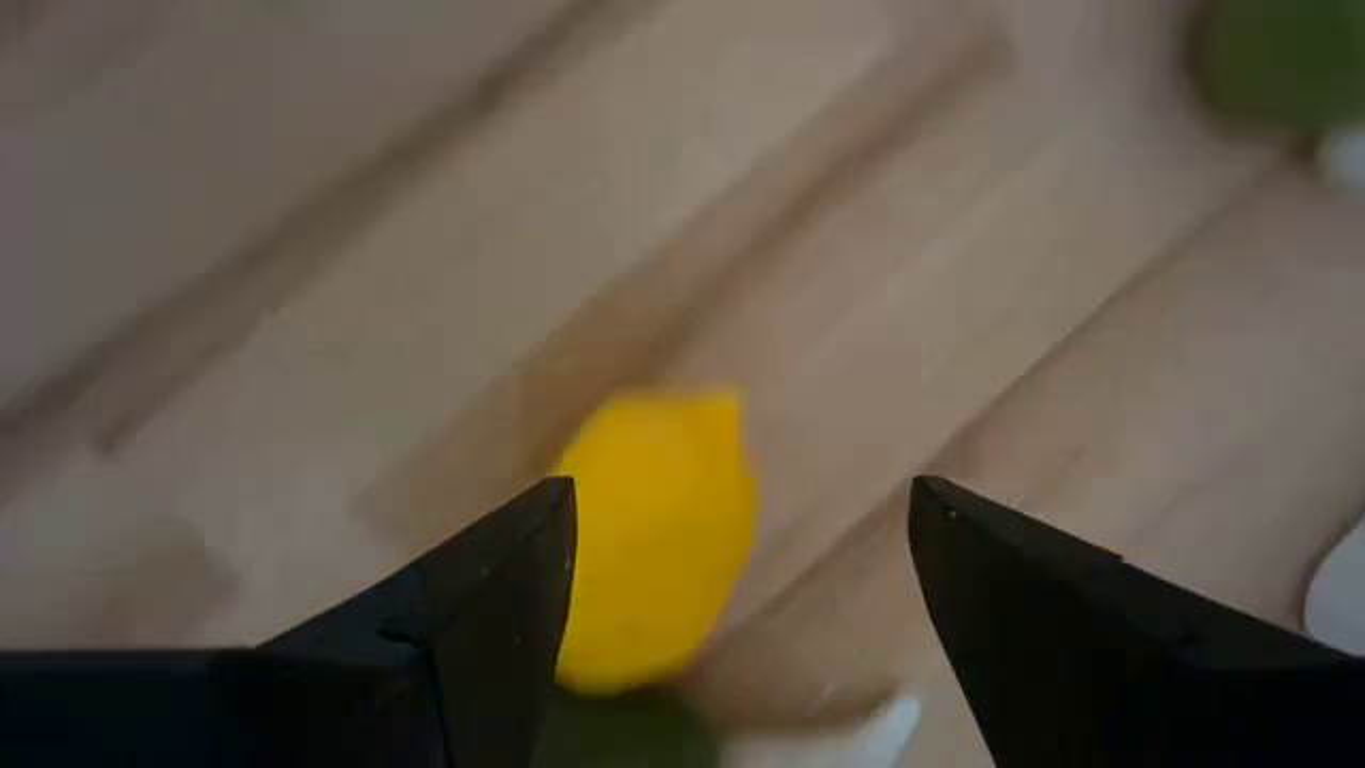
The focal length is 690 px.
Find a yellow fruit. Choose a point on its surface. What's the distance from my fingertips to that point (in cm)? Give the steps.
Where the fingertips would meet: pixel (751, 511), depth ≈ 11.0 cm
Yellow fruit: pixel (655, 466), depth ≈ 15.0 cm
Forward = object depth − fingertip depth = 15.0 − 11.0 = 4.0 cm
Right of the fingertips ≈ -1.7 cm
Down from the fingertips ≈ -0.3 cm
Straight-line distance = √(forward² + right² + down²) = √(4.0² + (-1.7)² + (-0.3)²) = 4.4 cm
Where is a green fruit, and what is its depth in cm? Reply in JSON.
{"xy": [1276, 45], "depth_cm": 16.9}
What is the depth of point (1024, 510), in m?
0.202
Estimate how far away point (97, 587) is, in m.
0.154
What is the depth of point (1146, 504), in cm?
21.2
